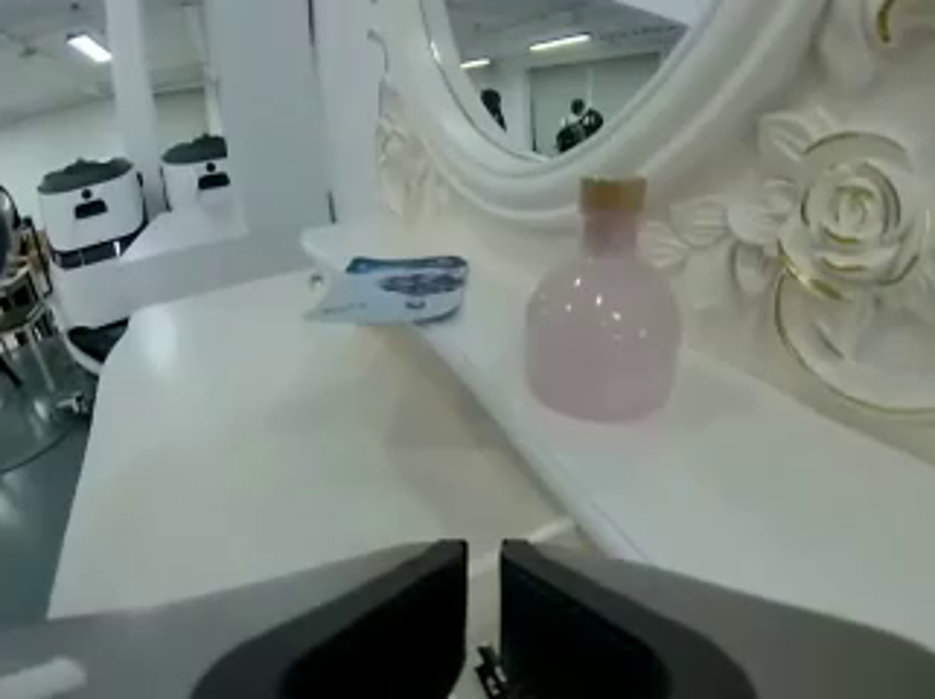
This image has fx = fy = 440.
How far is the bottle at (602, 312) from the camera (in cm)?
19.5
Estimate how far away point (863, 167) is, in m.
0.137
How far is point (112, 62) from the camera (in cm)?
208.7
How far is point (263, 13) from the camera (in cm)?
91.5
